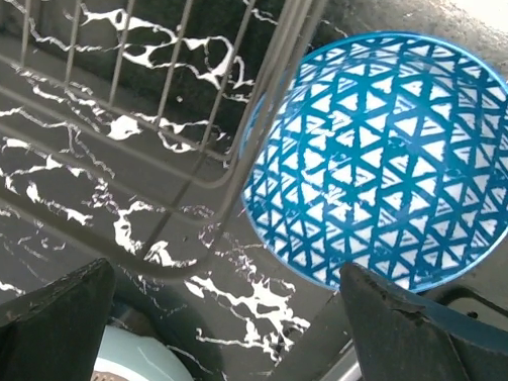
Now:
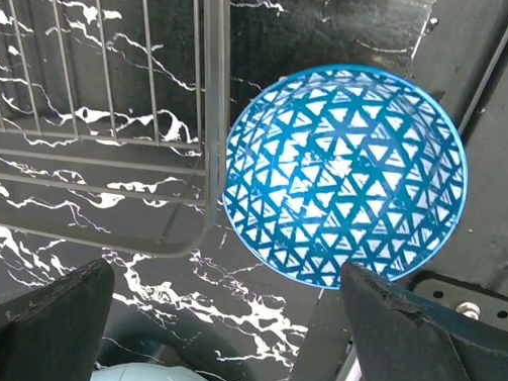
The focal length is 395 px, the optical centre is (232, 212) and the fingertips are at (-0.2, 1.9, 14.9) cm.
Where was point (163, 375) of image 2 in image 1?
[131, 344]
